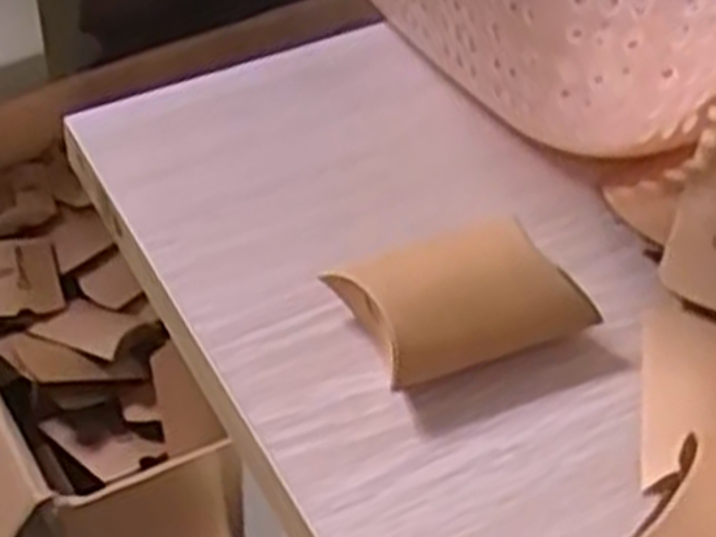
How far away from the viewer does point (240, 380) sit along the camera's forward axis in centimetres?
39.0

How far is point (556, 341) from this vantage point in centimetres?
40.0

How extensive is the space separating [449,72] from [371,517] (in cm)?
21.1

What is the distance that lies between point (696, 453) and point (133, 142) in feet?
0.838

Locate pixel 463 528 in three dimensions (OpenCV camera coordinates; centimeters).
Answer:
(3.0, 7.6, 35.3)

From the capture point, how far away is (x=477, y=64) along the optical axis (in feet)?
1.526

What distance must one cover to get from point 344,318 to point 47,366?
44.6 cm

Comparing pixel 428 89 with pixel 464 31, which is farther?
pixel 428 89

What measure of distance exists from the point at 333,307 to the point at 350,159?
0.263 feet

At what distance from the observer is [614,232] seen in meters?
0.440

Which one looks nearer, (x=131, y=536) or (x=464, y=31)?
(x=464, y=31)

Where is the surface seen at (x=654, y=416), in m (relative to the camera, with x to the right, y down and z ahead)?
(0.090, 0.045, 0.377)

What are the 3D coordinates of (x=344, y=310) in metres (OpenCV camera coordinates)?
(-0.005, 0.014, 0.407)

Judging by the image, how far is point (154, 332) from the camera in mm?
802

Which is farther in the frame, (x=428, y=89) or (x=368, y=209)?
(x=428, y=89)

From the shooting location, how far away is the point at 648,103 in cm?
43.2

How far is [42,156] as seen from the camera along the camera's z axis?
3.202 feet

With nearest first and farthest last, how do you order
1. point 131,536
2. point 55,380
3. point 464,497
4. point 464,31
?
point 464,497 → point 464,31 → point 131,536 → point 55,380

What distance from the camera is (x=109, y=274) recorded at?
33.06 inches

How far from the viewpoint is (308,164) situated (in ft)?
1.508

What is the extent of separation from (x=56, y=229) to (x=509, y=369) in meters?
0.588

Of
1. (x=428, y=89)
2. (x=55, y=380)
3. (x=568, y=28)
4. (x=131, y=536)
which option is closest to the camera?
(x=568, y=28)
